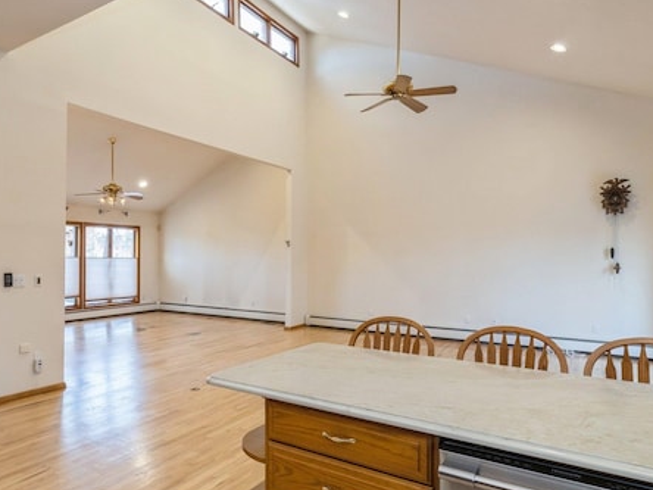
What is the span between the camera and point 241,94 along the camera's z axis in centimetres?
718

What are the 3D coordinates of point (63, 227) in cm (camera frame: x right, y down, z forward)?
(-265, -18, 446)

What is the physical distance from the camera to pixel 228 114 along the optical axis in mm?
6828

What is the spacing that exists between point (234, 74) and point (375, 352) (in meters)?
5.86

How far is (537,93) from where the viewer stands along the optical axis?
7.35 meters

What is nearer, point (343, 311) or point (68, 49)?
point (68, 49)

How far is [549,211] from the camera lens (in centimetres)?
727

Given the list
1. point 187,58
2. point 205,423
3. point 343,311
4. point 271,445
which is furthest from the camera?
point 343,311

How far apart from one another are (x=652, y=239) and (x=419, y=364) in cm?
598

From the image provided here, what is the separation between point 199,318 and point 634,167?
26.1 ft

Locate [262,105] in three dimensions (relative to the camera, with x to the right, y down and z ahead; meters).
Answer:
(-1.08, -2.30, 7.71)

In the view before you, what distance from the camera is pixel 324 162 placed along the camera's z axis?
29.4 feet

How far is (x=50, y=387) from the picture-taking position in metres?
4.31

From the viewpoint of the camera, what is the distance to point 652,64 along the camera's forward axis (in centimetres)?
507

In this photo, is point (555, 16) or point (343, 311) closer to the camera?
point (555, 16)

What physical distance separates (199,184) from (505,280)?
6.57 metres

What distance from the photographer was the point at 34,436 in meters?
3.28

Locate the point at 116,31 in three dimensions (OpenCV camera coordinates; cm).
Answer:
(-234, -237, 503)

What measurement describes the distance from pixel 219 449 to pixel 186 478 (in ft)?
1.51

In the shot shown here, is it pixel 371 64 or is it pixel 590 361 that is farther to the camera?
pixel 371 64

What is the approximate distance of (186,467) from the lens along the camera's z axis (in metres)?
2.94

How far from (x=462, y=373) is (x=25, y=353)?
4047 millimetres

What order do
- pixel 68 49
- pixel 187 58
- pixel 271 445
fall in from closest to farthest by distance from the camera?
pixel 271 445, pixel 68 49, pixel 187 58
